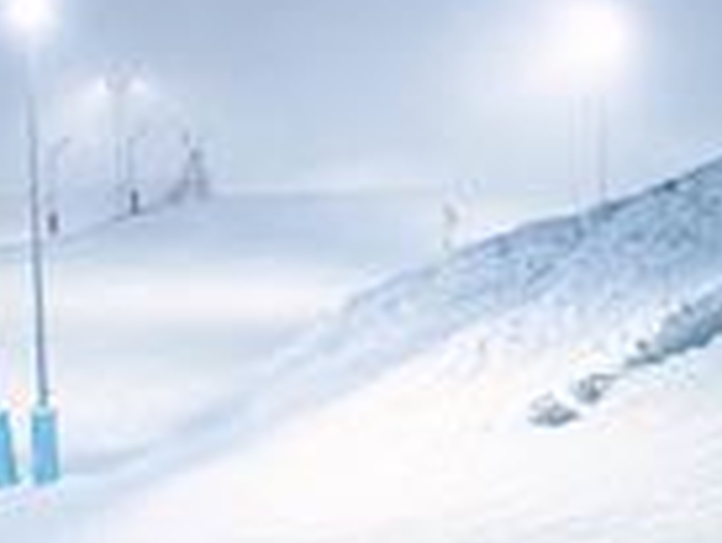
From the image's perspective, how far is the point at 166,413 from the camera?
99.4 feet

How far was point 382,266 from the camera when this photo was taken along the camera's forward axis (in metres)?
48.8

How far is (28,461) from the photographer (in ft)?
86.1

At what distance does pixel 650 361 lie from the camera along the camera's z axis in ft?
78.5

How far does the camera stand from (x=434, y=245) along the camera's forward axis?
51.9m

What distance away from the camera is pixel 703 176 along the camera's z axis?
1306 inches

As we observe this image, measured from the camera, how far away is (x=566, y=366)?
24557 millimetres

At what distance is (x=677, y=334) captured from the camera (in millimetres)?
24408

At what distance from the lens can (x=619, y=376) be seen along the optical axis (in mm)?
23396
